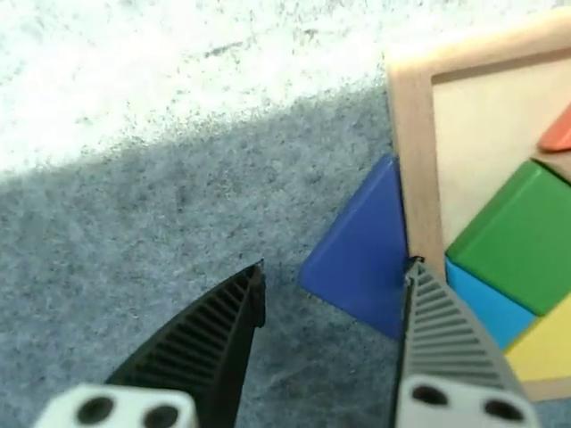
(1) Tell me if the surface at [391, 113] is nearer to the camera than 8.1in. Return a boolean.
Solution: true
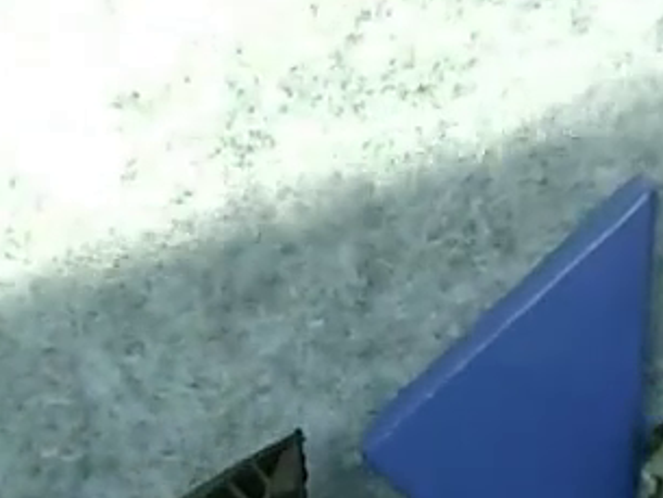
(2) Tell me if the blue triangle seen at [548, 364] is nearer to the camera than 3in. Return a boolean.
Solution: false
